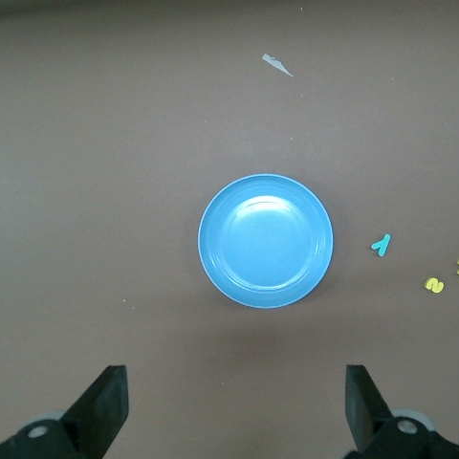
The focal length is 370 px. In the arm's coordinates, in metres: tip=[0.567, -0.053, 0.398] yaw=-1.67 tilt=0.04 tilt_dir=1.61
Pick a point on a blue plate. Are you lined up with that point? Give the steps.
Blue plate: pixel (266, 240)
Going straight down, the gripper lands at: (265, 250)
Gap right in the picture ≈ 0.001 m
Gap up in the picture ≈ 0.015 m
Picture right, in the arm's axes = (cos(yaw), sin(yaw)) = (cos(-1.67), sin(-1.67)) = (-0.099, -0.995)
Picture up, in the arm's axes = (-sin(yaw), cos(yaw)) = (0.995, -0.099)
Move = gap right × picture right + gap up × picture up = 0.001 × (-0.099, -0.995) + 0.015 × (0.995, -0.099) = (0.015, -0.002) m
Target = tip + move = (0.567, -0.053) + (0.015, -0.002) = (0.582, -0.055) m
Distance to move = √(0.015² + (-0.002)²) = 0.015 m
Lined up (within 0.02 m)? 0.015 < 0.02, so yes
